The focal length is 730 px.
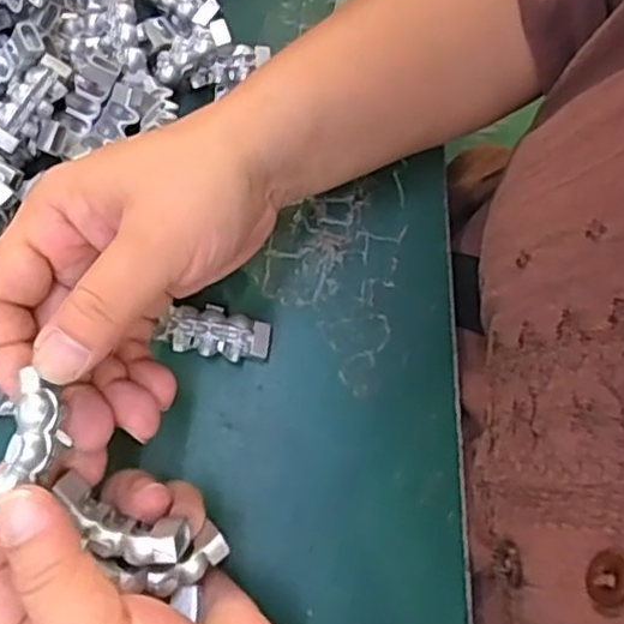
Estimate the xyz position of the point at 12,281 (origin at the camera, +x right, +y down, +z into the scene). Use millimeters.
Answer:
(-97, -11, 230)

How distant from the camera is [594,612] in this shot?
212 millimetres

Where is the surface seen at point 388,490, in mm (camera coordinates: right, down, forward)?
(28, 66, 311)

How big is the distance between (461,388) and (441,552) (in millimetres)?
64

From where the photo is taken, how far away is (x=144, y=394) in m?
0.258

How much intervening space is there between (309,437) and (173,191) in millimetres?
130

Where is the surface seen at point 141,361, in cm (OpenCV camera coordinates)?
(-6.3, 1.6, 27.1)

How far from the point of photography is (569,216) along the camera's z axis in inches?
9.24

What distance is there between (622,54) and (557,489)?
0.474 ft

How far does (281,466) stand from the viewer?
0.312 meters

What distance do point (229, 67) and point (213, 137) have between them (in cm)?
10.2

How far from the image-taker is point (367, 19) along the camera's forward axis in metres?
0.276

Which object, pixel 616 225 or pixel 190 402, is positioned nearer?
pixel 616 225

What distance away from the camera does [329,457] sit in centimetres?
31.3

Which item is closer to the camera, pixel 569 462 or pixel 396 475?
pixel 569 462

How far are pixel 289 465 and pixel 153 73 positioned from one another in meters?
0.186

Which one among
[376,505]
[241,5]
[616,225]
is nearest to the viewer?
[616,225]

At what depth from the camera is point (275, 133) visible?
0.250 metres

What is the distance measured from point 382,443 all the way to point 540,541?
9.1cm

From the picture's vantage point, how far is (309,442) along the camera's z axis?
12.36 inches

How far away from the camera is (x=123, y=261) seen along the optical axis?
22.2 cm

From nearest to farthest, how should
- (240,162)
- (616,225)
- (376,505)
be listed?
1. (616,225)
2. (240,162)
3. (376,505)

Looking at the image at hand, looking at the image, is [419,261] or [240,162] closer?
[240,162]
